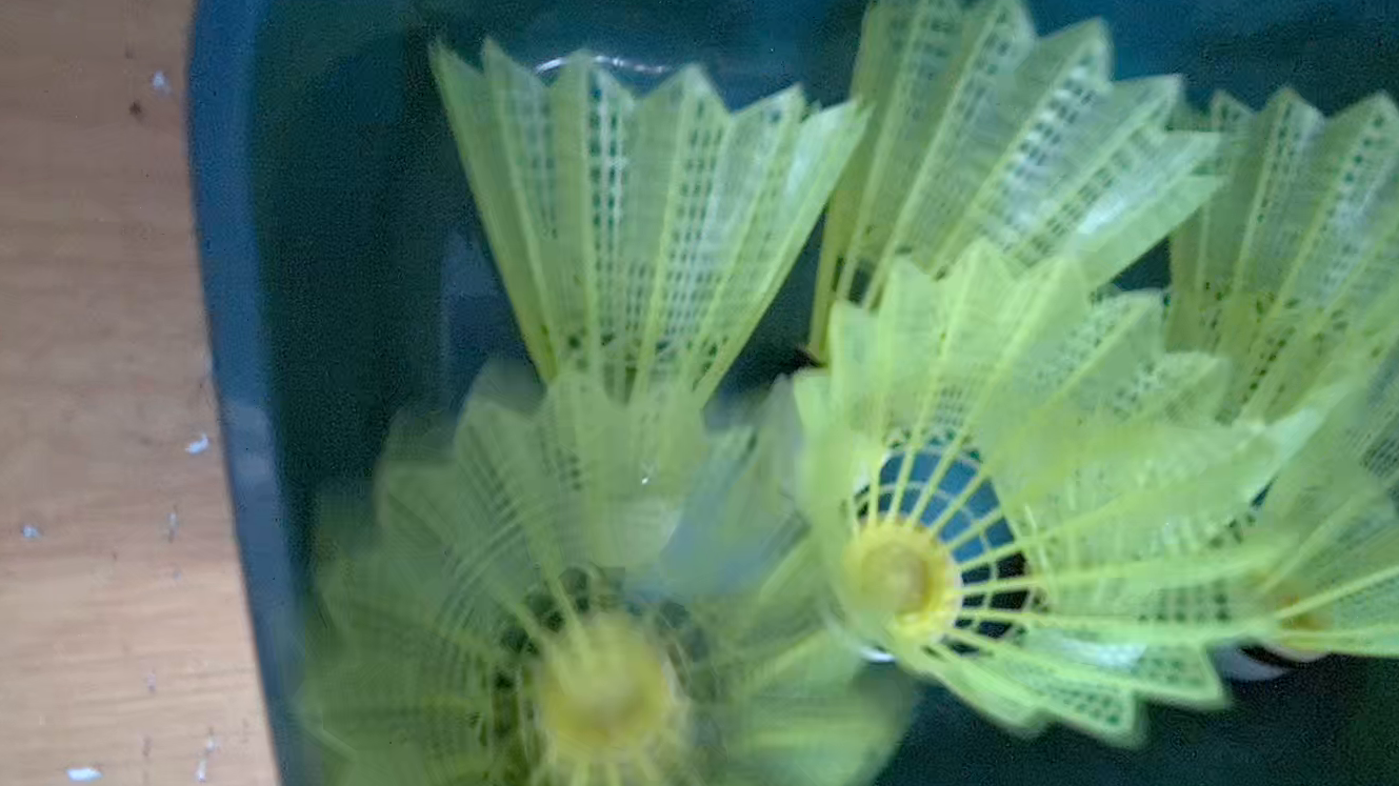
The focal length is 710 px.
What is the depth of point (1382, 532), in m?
0.135
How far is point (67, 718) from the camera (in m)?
0.134
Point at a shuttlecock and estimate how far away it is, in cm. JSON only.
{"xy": [986, 109], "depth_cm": 11.4}
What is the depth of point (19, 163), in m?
0.117
